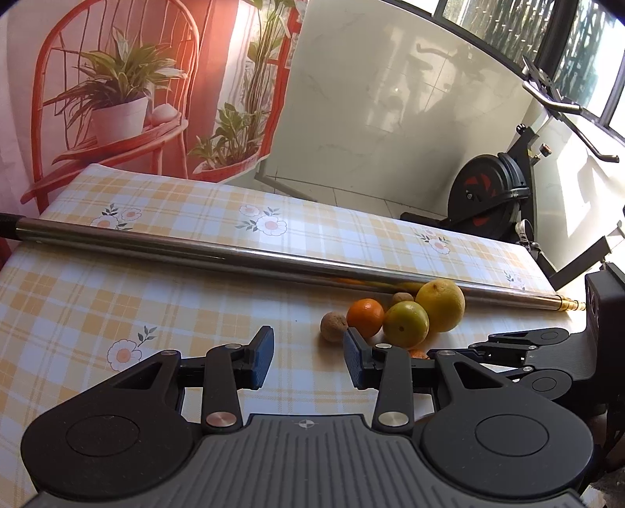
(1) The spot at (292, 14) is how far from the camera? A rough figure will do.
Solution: 701 millimetres, roughly.
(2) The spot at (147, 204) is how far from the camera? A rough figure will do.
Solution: 328 millimetres, roughly.
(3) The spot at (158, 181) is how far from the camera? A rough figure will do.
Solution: 376 millimetres, roughly.
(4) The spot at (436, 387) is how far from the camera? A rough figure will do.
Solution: 85 millimetres, roughly.
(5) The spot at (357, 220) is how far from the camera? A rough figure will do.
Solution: 420 millimetres, roughly.
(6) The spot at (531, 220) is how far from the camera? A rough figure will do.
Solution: 863 millimetres, roughly.
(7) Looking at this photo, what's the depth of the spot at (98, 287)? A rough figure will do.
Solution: About 228 millimetres.
